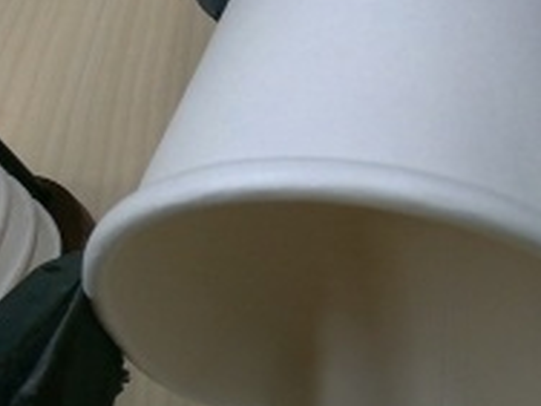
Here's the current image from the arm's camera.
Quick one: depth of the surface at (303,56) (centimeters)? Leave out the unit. 6.8
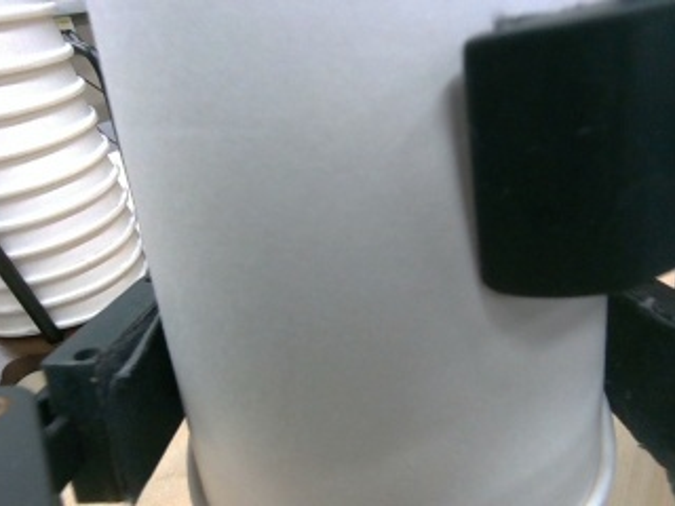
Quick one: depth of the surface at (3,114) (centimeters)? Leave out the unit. 17.7
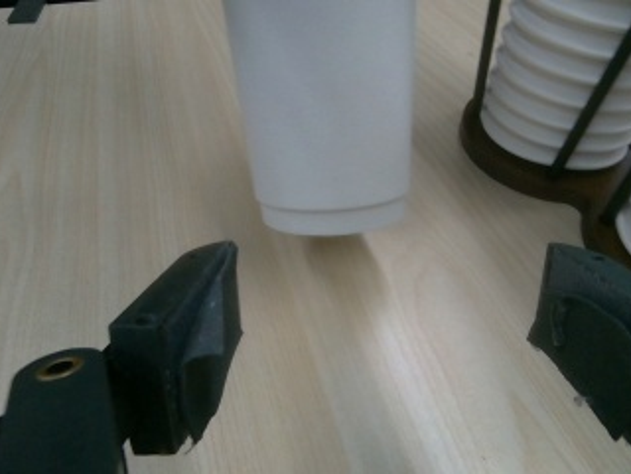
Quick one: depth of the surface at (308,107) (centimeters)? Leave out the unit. 14.5
